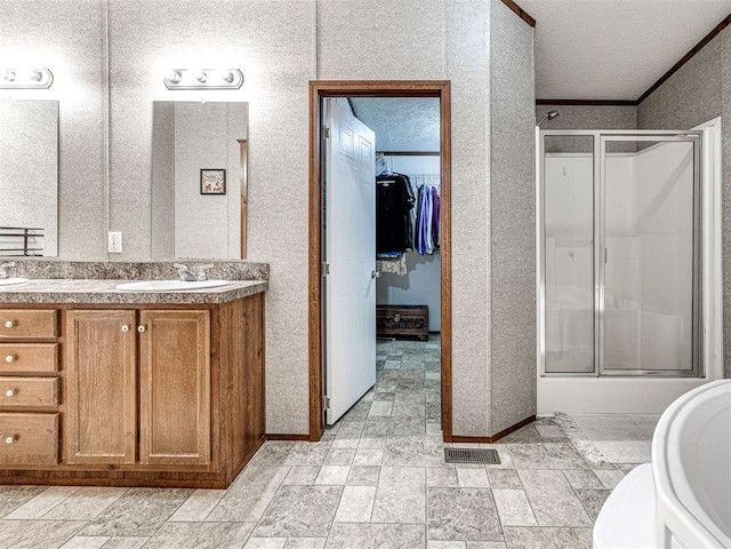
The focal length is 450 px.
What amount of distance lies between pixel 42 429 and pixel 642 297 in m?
3.65

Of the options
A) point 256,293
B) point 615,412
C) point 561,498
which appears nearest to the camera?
point 561,498

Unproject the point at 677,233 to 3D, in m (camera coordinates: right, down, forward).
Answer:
(2.19, -0.28, 3.14)

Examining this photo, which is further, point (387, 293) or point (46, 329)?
point (387, 293)

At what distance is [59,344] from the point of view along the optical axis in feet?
6.81

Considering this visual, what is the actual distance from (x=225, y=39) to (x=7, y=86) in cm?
134

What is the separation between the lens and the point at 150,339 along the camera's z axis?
81.0 inches

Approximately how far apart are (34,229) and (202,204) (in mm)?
1023

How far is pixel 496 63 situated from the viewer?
2629 millimetres

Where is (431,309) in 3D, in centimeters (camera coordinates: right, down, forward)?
(91, 48, 623)

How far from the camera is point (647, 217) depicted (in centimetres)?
314

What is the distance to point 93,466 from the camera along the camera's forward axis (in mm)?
2084

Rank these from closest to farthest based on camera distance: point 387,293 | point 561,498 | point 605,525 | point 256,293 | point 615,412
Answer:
point 605,525 → point 561,498 → point 256,293 → point 615,412 → point 387,293

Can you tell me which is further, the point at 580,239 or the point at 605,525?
the point at 580,239

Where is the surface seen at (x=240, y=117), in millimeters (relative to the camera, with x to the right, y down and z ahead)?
(-744, -935, 2662)

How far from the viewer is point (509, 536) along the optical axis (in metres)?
1.73

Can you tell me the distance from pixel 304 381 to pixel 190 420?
0.75m

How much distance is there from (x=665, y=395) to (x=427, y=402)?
1.63 m

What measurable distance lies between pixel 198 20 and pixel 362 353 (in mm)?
2477

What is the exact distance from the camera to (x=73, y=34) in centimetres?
267

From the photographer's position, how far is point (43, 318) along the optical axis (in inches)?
80.9

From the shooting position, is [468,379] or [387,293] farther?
[387,293]

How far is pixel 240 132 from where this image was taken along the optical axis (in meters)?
2.66
